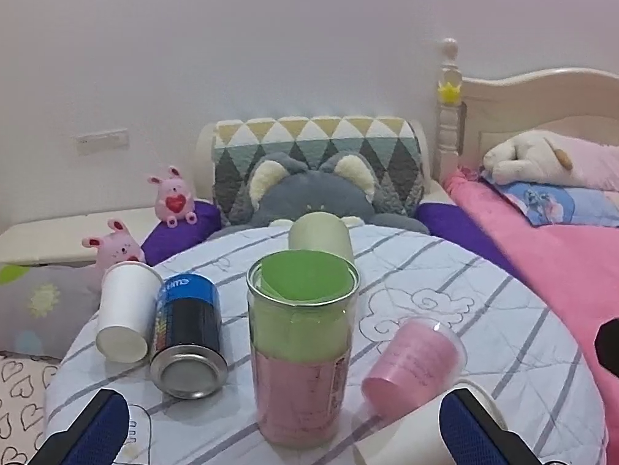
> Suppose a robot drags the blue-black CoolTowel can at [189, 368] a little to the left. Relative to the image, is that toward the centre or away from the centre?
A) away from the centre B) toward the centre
A) away from the centre
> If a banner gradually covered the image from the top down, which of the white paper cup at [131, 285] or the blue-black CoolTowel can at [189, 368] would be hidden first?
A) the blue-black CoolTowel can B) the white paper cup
B) the white paper cup
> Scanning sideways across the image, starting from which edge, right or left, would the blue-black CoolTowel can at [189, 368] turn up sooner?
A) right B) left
B) left
